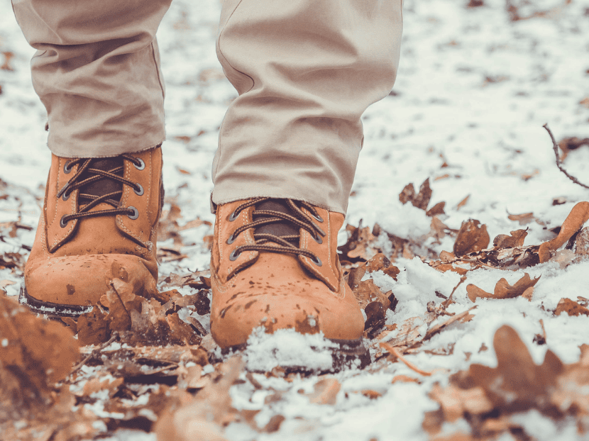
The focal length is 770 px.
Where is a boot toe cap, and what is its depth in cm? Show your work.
Position in the image: (287, 317)
Edges: (211, 319), (364, 315)
Size in pixels = sqrt((364 - 211)^2 + (319 - 315)^2) = 153 px
Real size ≈ 10.8 cm
Distance from the camera = focal length * real size / size in pixels = 770 * 10.8 / 153 = 54.4 cm
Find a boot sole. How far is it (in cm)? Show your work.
Position in the image: (338, 356)
Edges: (211, 356), (370, 356)
Size in pixels = 370 - 211 = 159 px
Real size ≈ 11.1 cm
Distance from the camera = focal length * real size / size in pixels = 770 * 11.1 / 159 = 53.8 cm
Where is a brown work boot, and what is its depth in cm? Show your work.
Position in the image: (94, 232)
Edges: (44, 313), (157, 147)
Size in pixels = sqrt((157 - 44)^2 + (313 - 147)^2) = 201 px
Real size ≈ 18.0 cm
Distance from the camera = focal length * real size / size in pixels = 770 * 18.0 / 201 = 69.0 cm
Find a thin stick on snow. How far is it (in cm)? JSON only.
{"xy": [575, 179], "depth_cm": 61.4}
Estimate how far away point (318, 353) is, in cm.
52.2
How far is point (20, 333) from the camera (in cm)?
47.5
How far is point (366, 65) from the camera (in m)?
0.607
